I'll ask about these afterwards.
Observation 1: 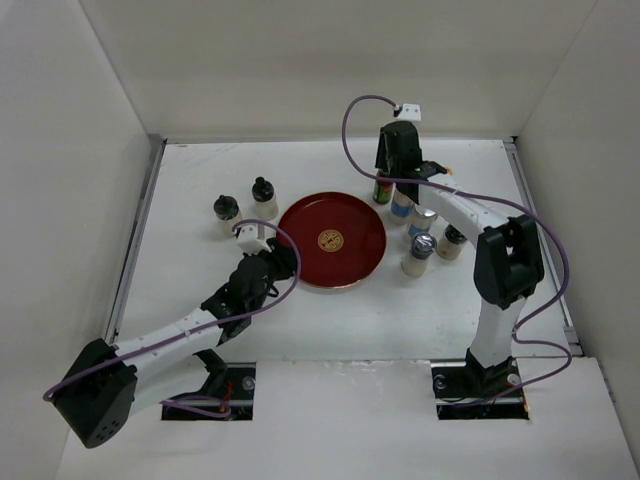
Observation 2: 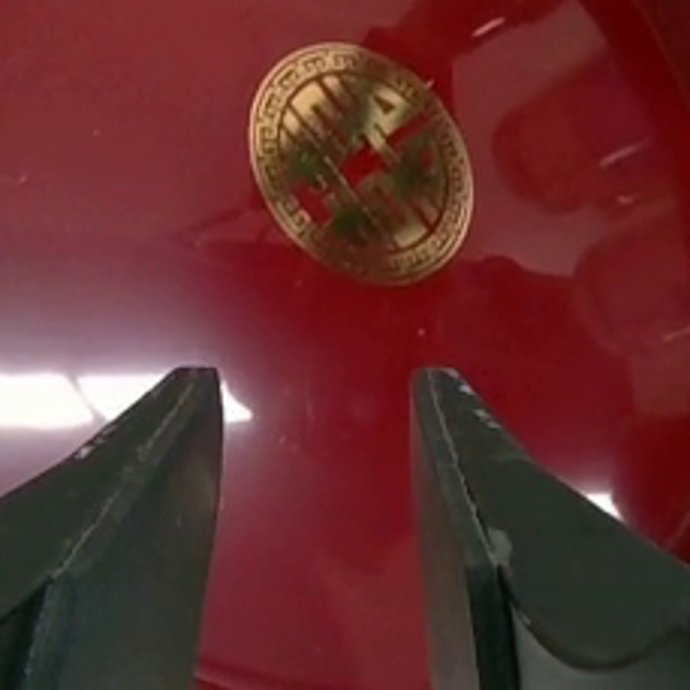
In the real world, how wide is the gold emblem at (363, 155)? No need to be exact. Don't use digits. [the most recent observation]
Three inches
